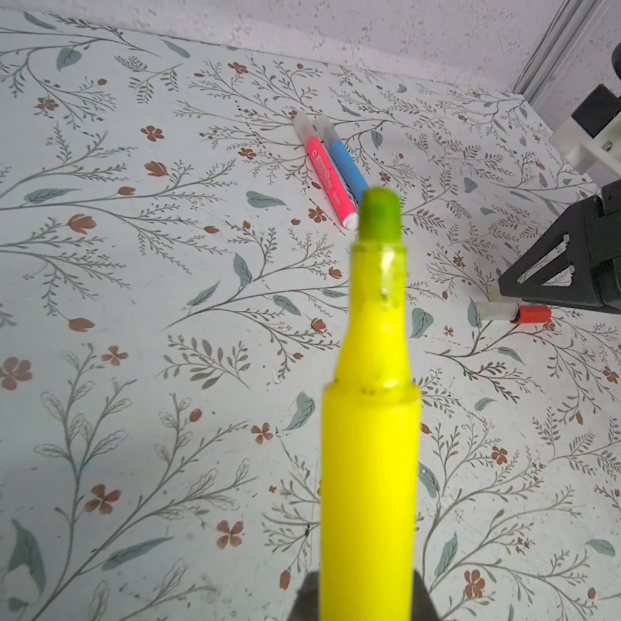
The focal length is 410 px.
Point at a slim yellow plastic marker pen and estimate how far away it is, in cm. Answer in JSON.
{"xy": [373, 396], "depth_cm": 5.7}
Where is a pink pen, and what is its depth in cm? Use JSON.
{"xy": [325, 170], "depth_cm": 37.0}
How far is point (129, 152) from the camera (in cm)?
31.1
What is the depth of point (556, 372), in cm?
37.2
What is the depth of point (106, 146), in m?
0.305
